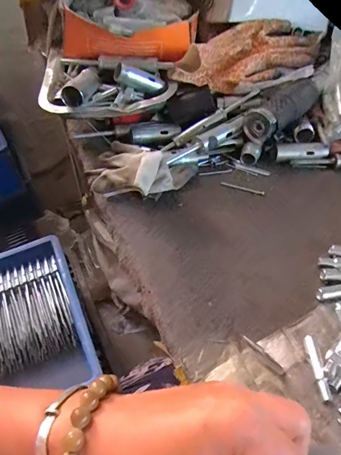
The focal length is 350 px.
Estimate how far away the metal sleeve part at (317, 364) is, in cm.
28.9
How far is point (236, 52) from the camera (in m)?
0.45
